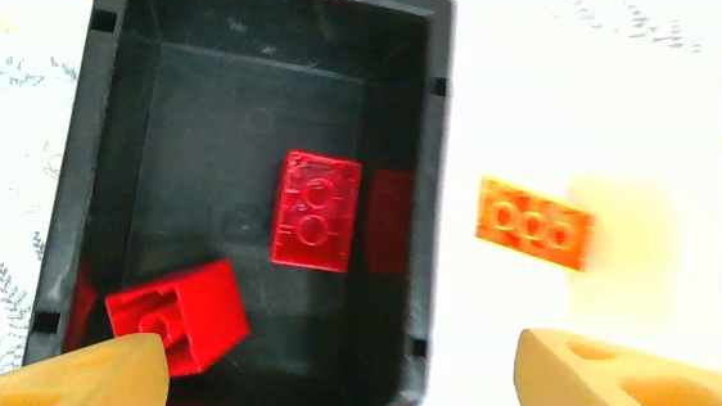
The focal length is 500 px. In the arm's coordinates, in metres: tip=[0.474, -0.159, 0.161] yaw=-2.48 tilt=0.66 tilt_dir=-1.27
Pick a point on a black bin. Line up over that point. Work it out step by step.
Black bin: at (84, 157)
Spot straight below the gripper: (259, 295)
Offset right in the picture ≈ -0.061 m
Offset up in the picture ≈ 0.047 m
Picture right, in the arm's axes = (cos(yaw), sin(yaw)) = (cos(-2.48), sin(-2.48)) = (-0.789, -0.614)
Picture up, in the arm's axes = (-sin(yaw), cos(yaw)) = (0.614, -0.789)
Move = offset right × picture right + offset up × picture up = -0.061 × (-0.789, -0.614) + 0.047 × (0.614, -0.789) = (0.077, 0.000) m
New position = tip + move = (0.474, -0.159) + (0.077, 0.000) = (0.551, -0.159) m
Distance to move = √(0.077² + 0.000²) = 0.077 m
Lined up before moving (within 0.02 m)? 0.077 ≥ 0.02, so no
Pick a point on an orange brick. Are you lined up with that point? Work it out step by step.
Orange brick: at (535, 225)
Spot straight below the gripper: (259, 295)
Offset right in the picture ≈ 0.134 m
Offset up in the picture ≈ 0.031 m
Picture right, in the arm's axes = (cos(yaw), sin(yaw)) = (cos(-2.48), sin(-2.48)) = (-0.789, -0.614)
Picture up, in the arm's axes = (-sin(yaw), cos(yaw)) = (0.614, -0.789)
Move = offset right × picture right + offset up × picture up = 0.134 × (-0.789, -0.614) + 0.031 × (0.614, -0.789) = (-0.087, -0.107) m
New position = tip + move = (0.474, -0.159) + (-0.087, -0.107) = (0.387, -0.266) m
Distance to move = √((-0.087)² + (-0.107)²) = 0.138 m
Lined up (within 0.02 m)? 0.138 ≥ 0.02, so no
